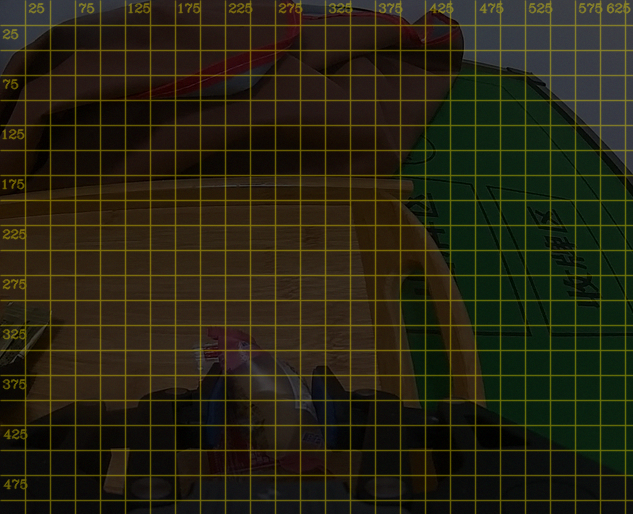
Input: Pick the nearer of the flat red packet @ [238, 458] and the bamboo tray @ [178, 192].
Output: flat red packet
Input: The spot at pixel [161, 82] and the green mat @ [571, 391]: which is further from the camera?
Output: spot at pixel [161, 82]
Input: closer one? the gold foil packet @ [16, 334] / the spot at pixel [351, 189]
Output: gold foil packet @ [16, 334]
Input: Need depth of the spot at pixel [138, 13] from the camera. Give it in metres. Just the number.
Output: 0.245
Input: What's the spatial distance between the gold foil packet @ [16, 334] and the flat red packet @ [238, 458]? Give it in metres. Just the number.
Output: 0.137
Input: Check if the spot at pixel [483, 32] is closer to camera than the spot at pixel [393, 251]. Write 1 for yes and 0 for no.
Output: 0
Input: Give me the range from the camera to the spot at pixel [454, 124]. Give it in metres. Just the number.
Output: 0.422
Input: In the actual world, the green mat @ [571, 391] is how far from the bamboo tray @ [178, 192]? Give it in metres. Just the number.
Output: 0.281
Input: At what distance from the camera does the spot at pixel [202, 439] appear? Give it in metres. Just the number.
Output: 0.089
